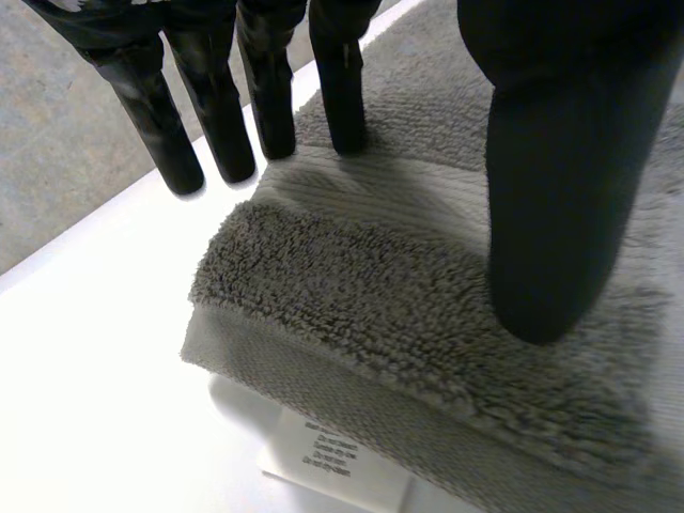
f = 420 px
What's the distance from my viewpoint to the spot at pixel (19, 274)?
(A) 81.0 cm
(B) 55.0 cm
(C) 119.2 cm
(B) 55.0 cm
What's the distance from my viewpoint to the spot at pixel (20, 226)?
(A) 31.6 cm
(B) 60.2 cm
(B) 60.2 cm
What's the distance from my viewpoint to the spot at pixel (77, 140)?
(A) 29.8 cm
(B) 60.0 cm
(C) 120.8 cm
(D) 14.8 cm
(B) 60.0 cm
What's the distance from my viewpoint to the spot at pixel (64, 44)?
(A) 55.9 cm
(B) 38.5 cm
(A) 55.9 cm
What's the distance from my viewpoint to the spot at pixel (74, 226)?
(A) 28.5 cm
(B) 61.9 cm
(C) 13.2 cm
(B) 61.9 cm
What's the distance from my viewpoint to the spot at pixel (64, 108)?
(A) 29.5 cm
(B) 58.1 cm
(B) 58.1 cm
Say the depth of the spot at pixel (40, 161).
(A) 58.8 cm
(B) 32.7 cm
(A) 58.8 cm
